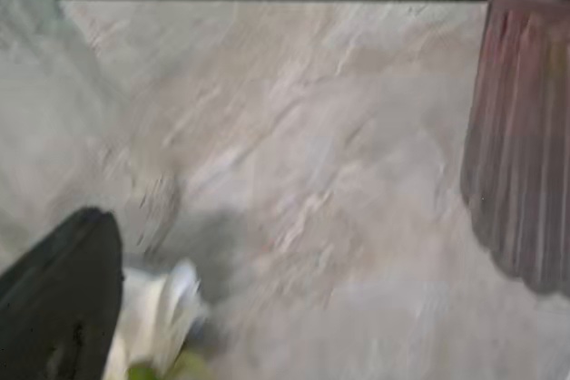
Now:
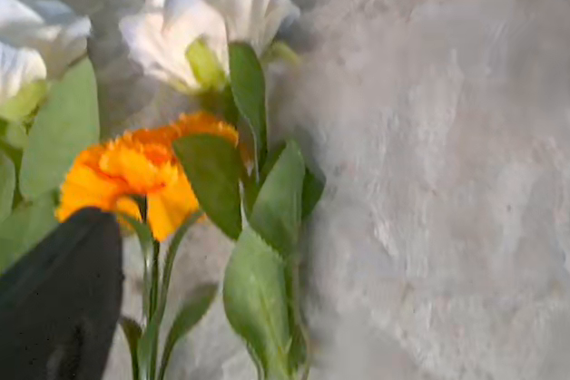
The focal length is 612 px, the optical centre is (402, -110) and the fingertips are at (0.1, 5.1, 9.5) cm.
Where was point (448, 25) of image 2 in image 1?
[369, 307]
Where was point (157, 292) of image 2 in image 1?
out of view
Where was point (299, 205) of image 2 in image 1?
out of view
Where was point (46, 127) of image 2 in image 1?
out of view
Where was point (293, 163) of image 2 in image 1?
out of view
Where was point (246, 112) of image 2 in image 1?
out of view
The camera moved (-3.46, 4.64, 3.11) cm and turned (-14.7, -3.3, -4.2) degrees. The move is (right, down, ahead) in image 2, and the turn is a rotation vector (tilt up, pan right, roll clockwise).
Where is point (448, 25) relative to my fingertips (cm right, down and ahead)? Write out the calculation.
Match in image 1: (369, 307)
Lens distortion: small, but non-square pixels can throw off triangulation
Estimated depth: about 33.4 cm
Right of the camera: about 2.5 cm
Down from the camera: about 6.9 cm
Offset = (right, down, depth) - fingertips = (2.5, 6.9, 33.4) - (0.1, 5.1, 9.5) = (2.4, 1.8, 23.9) cm
Between the fingers? no
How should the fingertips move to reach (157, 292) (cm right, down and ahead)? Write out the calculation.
Match in image 1: out of view, so can't triangulate
Estimated depth: about 26.0 cm
Right of the camera: about -10.5 cm
Down from the camera: about 16.0 cm
Offset = (right, down, depth) - fingertips = (-10.5, 16.0, 26.0) - (0.1, 5.1, 9.5) = (-10.6, 10.9, 16.5) cm
Between the fingers? no
